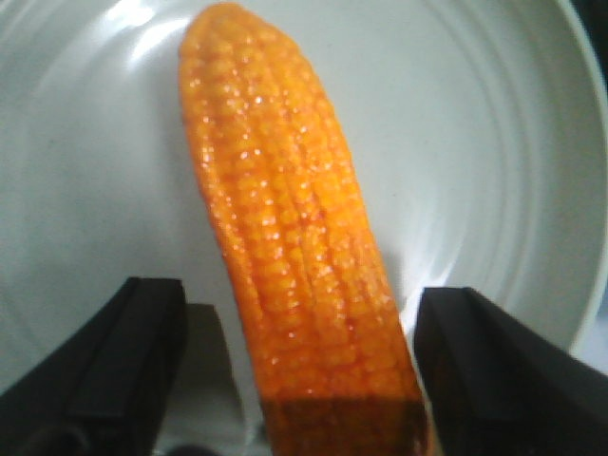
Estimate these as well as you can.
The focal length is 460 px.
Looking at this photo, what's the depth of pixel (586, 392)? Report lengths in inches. 3 inches.
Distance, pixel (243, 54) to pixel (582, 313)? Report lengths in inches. 5 inches.
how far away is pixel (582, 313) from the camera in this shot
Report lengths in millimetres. 131 millimetres.
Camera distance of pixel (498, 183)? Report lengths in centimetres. 15 centimetres.
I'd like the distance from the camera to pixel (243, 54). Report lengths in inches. 4 inches.
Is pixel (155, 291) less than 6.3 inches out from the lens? Yes.
